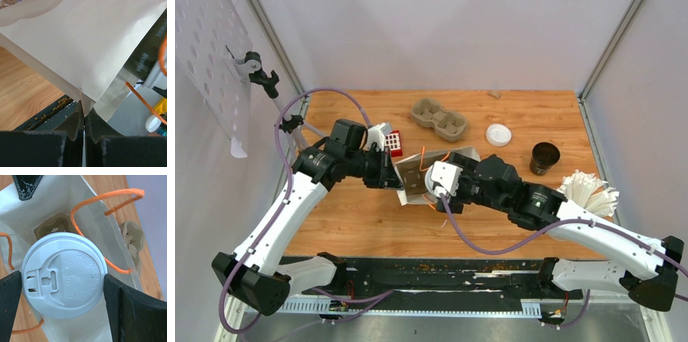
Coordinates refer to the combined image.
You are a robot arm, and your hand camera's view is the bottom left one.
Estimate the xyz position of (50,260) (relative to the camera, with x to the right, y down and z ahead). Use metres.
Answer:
(-0.032, 0.002, 0.140)

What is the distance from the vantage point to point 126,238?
0.57 m

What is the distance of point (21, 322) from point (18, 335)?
0.03 metres

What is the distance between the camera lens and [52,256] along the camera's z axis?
0.461ft

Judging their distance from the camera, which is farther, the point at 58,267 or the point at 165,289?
the point at 165,289

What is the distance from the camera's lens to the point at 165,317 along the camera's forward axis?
5.5cm

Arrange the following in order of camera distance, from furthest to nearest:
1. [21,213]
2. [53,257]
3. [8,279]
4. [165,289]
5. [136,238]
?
[165,289], [136,238], [21,213], [53,257], [8,279]

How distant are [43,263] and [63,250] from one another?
0.074 ft

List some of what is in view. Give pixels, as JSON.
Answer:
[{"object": "empty tray pocket", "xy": [56, 227]}, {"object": "bag", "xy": [40, 206]}]

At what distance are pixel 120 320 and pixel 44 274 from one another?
0.253 ft

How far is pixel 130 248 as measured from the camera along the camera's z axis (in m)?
0.51

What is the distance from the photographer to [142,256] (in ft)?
2.19

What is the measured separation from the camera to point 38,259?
0.451 feet

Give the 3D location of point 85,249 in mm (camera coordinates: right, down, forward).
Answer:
(2, -9, 143)

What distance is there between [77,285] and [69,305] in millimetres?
21

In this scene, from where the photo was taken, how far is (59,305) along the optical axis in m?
0.14

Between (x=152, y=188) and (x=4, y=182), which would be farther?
(x=152, y=188)

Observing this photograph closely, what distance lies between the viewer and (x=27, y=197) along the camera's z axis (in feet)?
0.53
